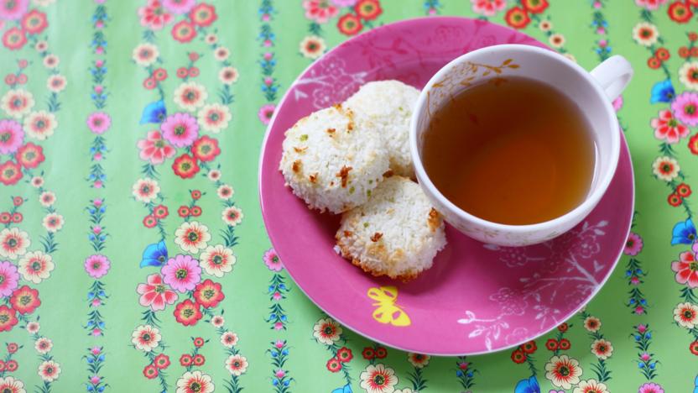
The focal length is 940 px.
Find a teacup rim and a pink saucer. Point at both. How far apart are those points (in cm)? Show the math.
Teacup rim: pixel (532, 227), depth ≈ 41.4 cm
Pink saucer: pixel (466, 266), depth ≈ 46.3 cm
Offset in the image plane ≈ 3.1 cm
Depth offset = 46.3 − 41.4 = 4.9 cm
Total distance = √(offset in the image plane² + depth offset²) = √(3.1² + 4.9²) = 5.8 cm
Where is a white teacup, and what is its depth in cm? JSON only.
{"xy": [547, 73], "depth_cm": 45.0}
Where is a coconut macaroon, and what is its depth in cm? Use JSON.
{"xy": [333, 159], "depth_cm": 44.7}
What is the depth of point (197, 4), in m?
0.551
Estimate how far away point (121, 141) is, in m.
0.525
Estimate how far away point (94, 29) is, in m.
0.552
